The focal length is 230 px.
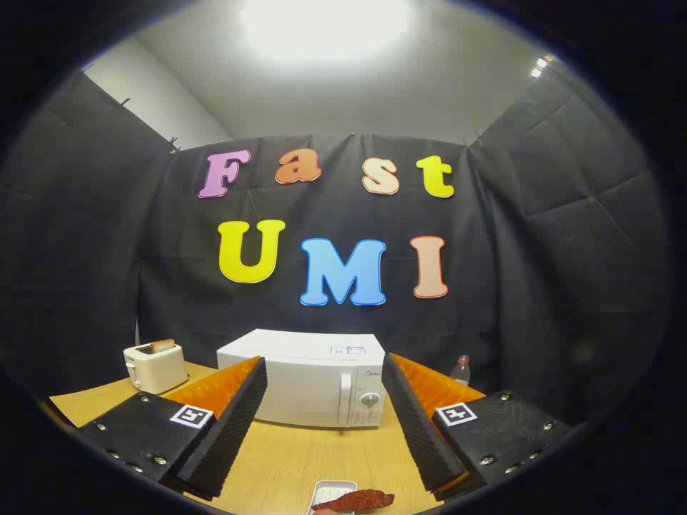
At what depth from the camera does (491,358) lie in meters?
0.71

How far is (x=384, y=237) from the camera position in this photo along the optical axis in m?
0.96

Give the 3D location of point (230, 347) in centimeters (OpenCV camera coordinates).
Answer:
(-26.8, 24.7, 47.2)

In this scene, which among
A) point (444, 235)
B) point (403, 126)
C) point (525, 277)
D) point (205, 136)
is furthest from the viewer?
point (403, 126)

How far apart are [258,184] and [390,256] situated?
2.351 feet

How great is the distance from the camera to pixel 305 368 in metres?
0.43

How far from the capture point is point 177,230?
916 mm

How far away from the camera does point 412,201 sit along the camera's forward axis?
100.2cm

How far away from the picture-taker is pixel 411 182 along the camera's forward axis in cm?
102.7

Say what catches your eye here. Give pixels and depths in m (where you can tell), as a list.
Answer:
- clear plastic bottle (461, 370)
- white microwave (309, 383): 0.424 m
- cream toaster (155, 366): 0.443 m
- wooden table (298, 458)
- small white tray (330, 493)

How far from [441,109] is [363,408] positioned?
2.58 meters

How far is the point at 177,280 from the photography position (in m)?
0.86

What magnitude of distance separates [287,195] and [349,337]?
746 mm

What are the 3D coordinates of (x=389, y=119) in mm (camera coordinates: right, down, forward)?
(498, -1611, 1969)

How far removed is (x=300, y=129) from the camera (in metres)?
2.19

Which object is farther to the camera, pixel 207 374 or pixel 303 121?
pixel 303 121

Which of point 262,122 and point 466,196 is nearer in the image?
point 466,196

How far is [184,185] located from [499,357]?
1703mm
